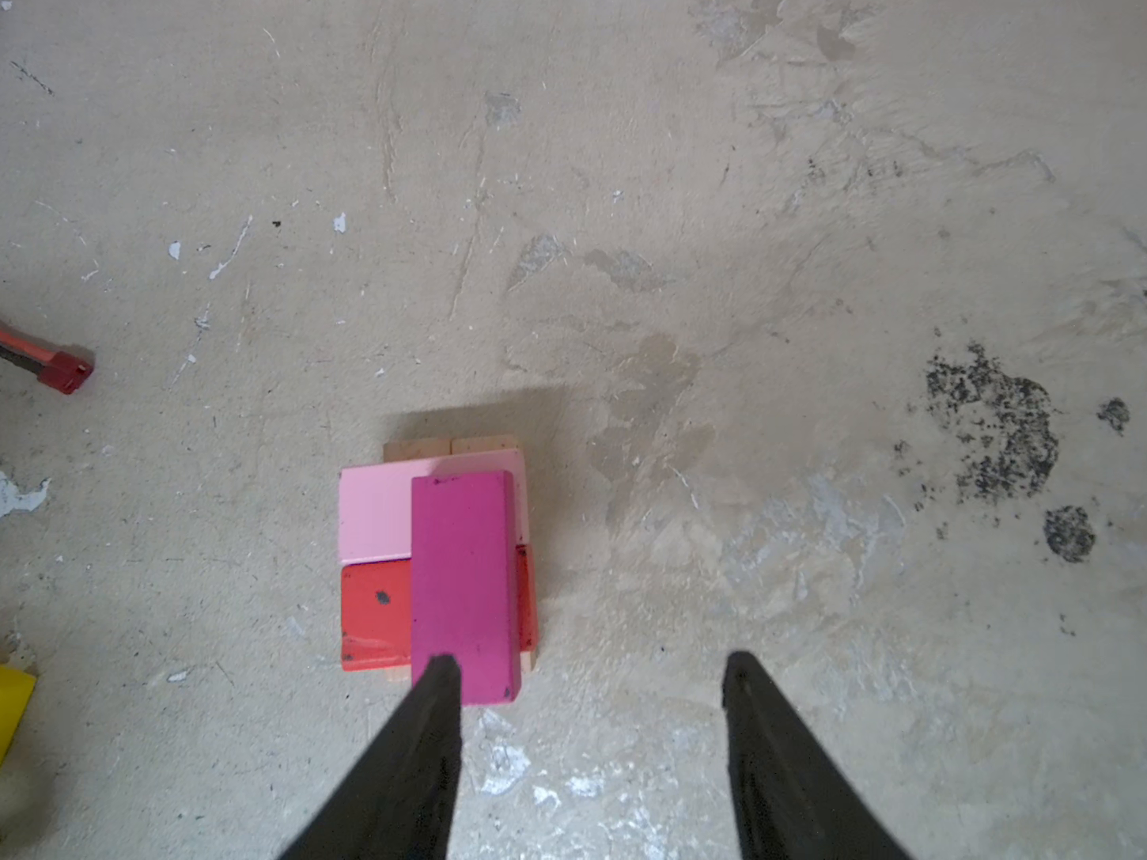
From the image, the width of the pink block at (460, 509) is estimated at 0.030 m.
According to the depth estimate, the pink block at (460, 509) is 0.159 m from the camera.
